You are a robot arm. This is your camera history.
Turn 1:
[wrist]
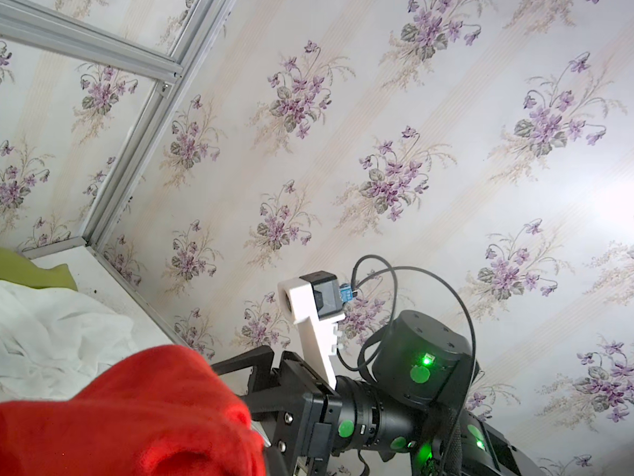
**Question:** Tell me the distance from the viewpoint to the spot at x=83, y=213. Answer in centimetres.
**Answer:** 70.4 centimetres

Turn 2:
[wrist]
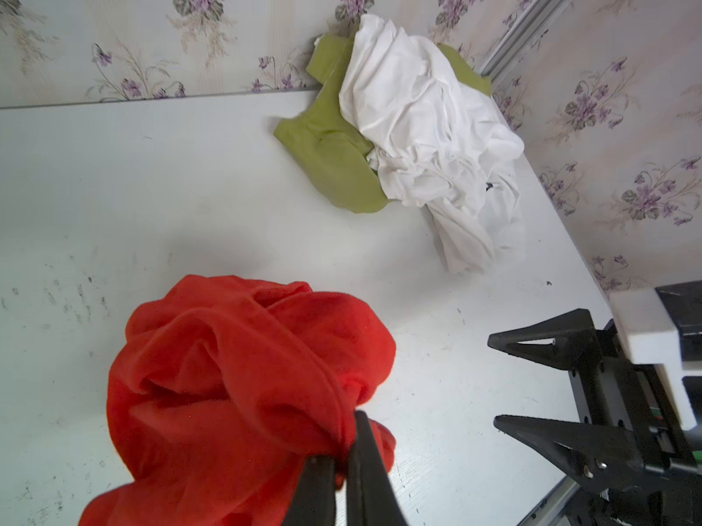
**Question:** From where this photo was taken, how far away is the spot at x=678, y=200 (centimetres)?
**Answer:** 55.7 centimetres

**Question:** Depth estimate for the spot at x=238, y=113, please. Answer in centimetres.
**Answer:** 45.8 centimetres

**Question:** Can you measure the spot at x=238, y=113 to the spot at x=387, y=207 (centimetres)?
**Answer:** 27.6 centimetres

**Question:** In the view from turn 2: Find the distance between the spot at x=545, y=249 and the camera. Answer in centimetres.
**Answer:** 60.3 centimetres

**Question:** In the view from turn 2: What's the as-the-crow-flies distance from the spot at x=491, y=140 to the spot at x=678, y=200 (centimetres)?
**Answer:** 37.5 centimetres

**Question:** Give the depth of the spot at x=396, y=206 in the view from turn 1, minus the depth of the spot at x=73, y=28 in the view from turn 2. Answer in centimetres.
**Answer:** 32.3 centimetres

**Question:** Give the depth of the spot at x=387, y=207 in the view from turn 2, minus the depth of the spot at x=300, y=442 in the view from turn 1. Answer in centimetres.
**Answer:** 23.4 centimetres

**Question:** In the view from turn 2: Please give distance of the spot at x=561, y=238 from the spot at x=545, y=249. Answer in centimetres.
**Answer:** 6.3 centimetres

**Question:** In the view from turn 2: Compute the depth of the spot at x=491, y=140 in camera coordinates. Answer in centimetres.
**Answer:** 51.6 centimetres

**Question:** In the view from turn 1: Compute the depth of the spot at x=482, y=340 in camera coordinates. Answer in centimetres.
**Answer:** 67.7 centimetres

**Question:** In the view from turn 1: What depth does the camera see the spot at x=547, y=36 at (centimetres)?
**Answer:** 59.0 centimetres

